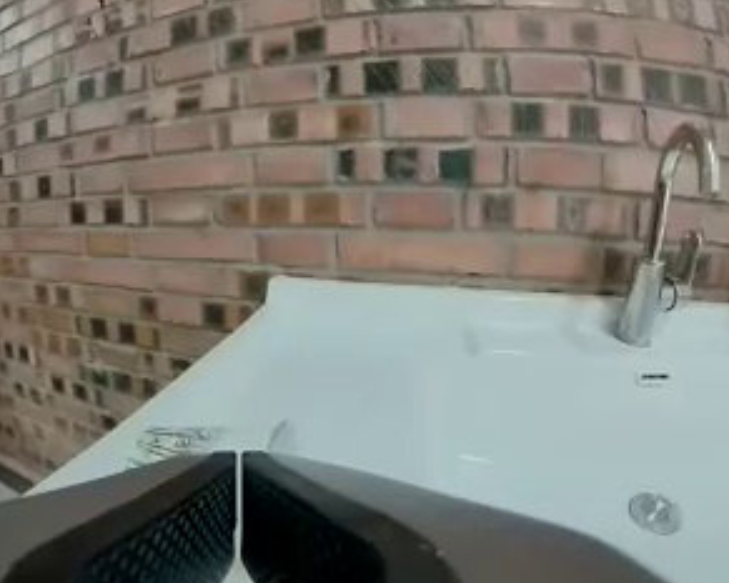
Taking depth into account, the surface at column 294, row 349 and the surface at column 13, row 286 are 75.8 centimetres apart.
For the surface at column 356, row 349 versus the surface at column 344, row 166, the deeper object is the surface at column 344, row 166.
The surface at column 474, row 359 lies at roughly 44.5 centimetres from the camera.
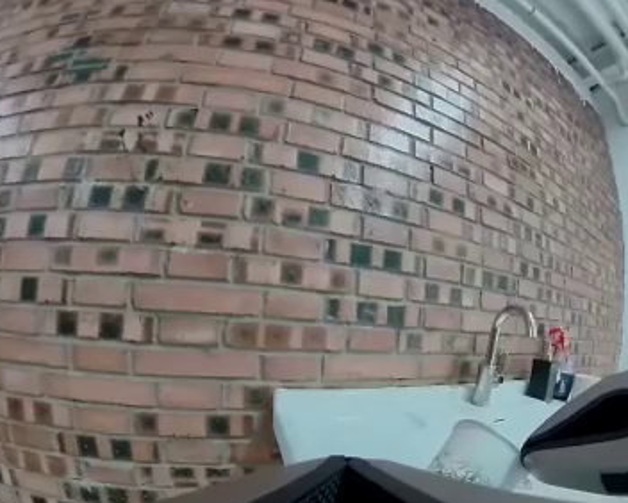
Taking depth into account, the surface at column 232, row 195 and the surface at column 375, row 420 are 50.7 centimetres apart.
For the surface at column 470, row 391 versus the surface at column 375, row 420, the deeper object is the surface at column 470, row 391.
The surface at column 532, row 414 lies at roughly 46.3 centimetres from the camera.
